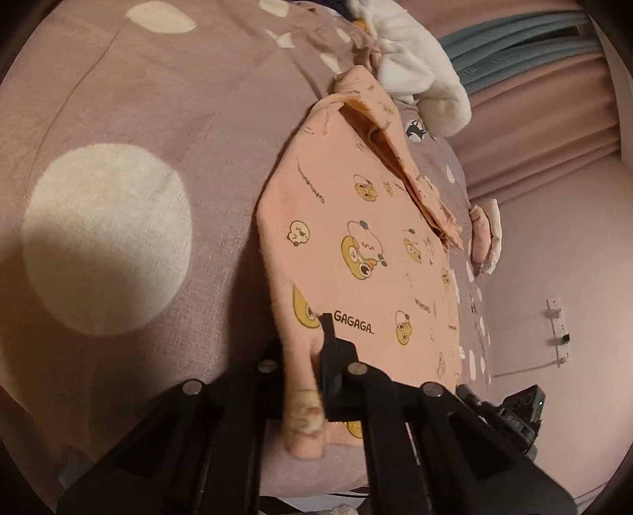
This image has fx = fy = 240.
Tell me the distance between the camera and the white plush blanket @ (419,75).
0.433 meters
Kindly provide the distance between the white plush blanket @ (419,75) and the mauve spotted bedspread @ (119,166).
0.651 meters
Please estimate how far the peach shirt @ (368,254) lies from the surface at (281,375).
0.100 meters
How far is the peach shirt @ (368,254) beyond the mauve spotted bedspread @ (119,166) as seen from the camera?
0.097 meters
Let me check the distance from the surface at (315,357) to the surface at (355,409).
0.023 meters
